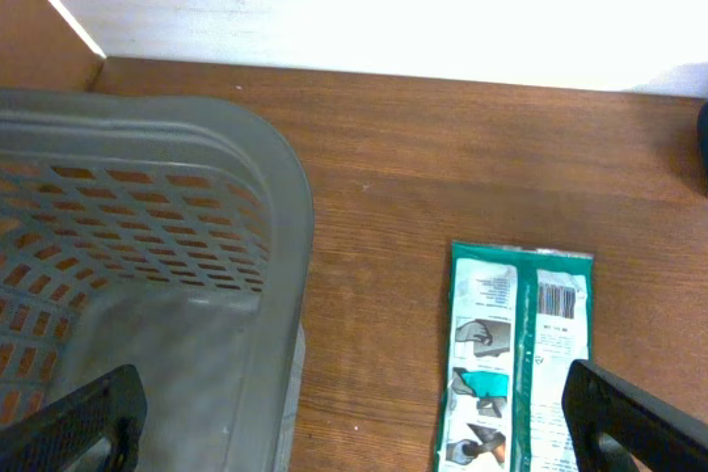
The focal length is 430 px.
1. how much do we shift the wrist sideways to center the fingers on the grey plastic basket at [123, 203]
14.7 centimetres left
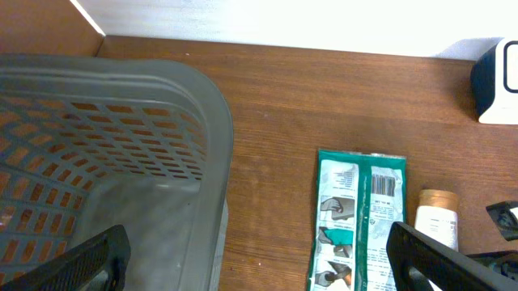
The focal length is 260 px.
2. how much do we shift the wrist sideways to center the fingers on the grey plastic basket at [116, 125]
14.6 centimetres left
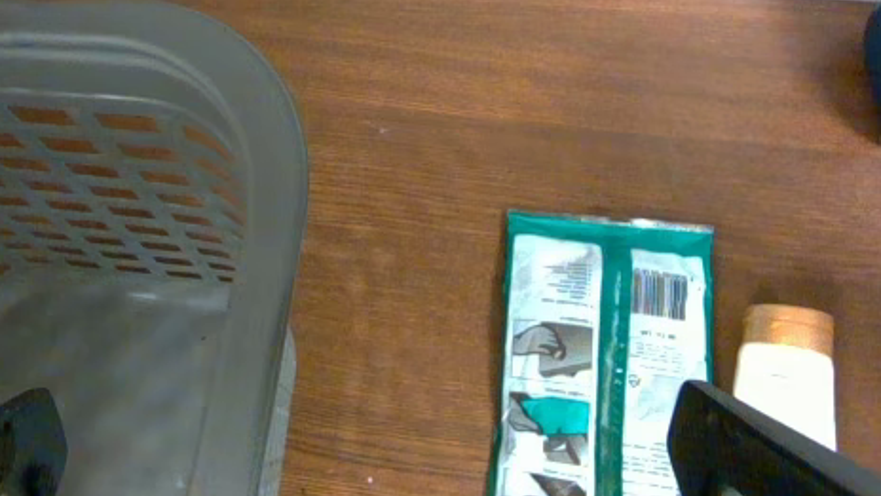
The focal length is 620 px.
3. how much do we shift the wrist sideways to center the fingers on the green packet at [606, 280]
16.2 centimetres right
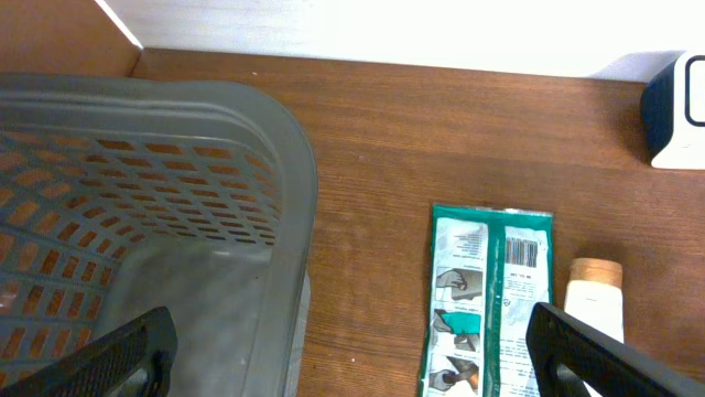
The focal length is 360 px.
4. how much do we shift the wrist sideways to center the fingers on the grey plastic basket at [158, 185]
16.7 centimetres left
